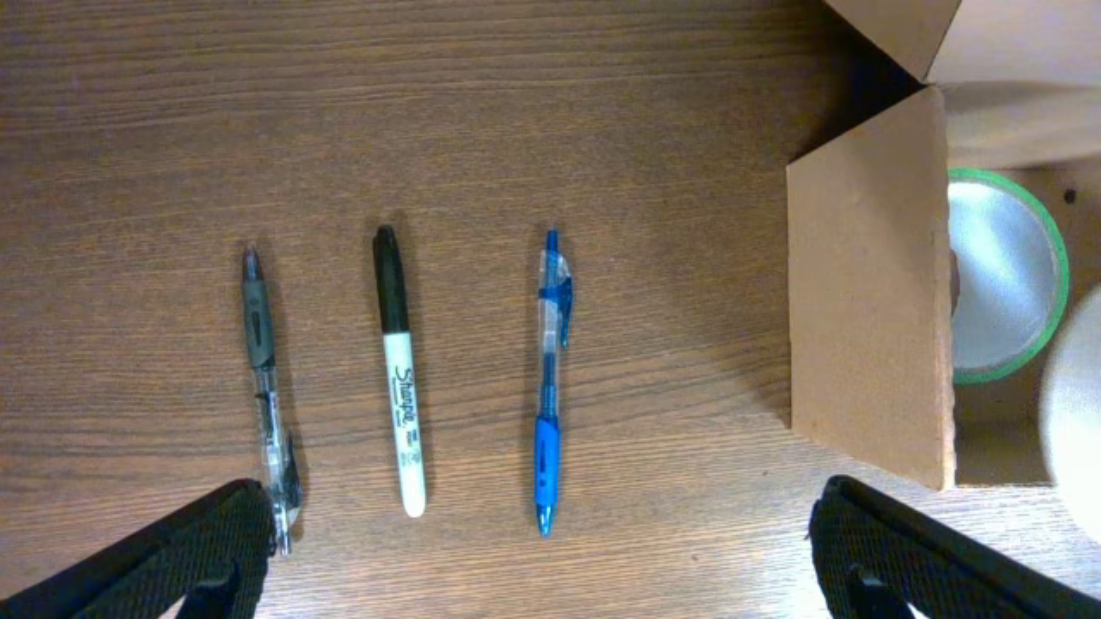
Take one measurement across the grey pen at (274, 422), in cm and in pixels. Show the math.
Real span ≈ 14.4 cm
Edges: (252, 244), (290, 546)
Apparent span = √((290 − 252)² + (546 − 244)²) = 304 px
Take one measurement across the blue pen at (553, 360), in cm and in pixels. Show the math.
Real span ≈ 14.0 cm
Edges: (548, 535), (557, 241)
Apparent span = √((557 − 548)² + (535 − 241)²) = 294 px
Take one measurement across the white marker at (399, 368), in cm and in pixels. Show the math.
Real span ≈ 13.7 cm
Edges: (384, 226), (416, 516)
Apparent span = √((416 − 384)² + (516 − 226)²) = 292 px
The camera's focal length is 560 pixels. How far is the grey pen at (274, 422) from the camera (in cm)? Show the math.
Depth = focal length × real span ÷ apparent span = 560 × 14.4 ÷ 304 = 26.5 cm
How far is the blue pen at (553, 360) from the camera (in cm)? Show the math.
Depth = focal length × real span ÷ apparent span = 560 × 14.0 ÷ 294 = 26.7 cm
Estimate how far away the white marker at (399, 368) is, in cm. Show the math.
Depth = focal length × real span ÷ apparent span = 560 × 13.7 ÷ 292 = 26.3 cm
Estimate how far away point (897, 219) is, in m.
0.195
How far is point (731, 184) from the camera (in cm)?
27.7
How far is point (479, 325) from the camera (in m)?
0.270
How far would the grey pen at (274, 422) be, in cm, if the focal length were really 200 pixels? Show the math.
Depth = focal length × real span ÷ apparent span = 200 × 14.4 ÷ 304 = 9.5 cm
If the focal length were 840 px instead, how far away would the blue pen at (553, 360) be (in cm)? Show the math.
Depth = focal length × real span ÷ apparent span = 840 × 14.0 ÷ 294 = 40.0 cm
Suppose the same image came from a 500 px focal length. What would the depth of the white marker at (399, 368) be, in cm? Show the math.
Depth = focal length × real span ÷ apparent span = 500 × 13.7 ÷ 292 = 23.5 cm
